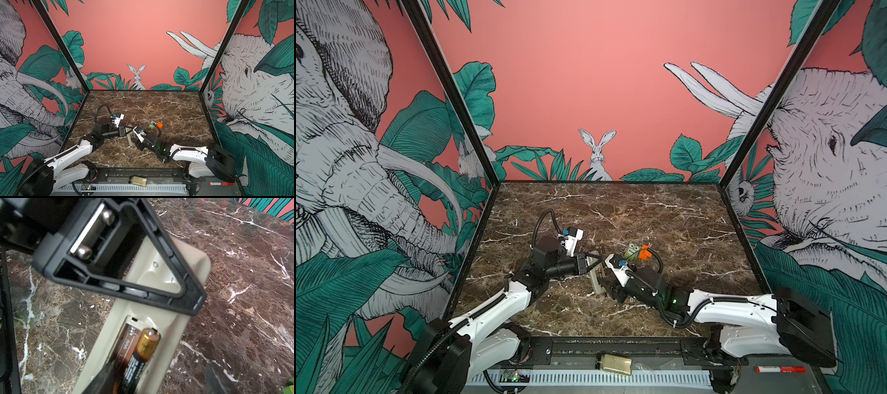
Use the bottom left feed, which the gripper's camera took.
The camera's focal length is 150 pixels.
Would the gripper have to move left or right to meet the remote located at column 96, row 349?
left
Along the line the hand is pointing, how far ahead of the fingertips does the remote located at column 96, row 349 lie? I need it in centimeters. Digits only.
0.8
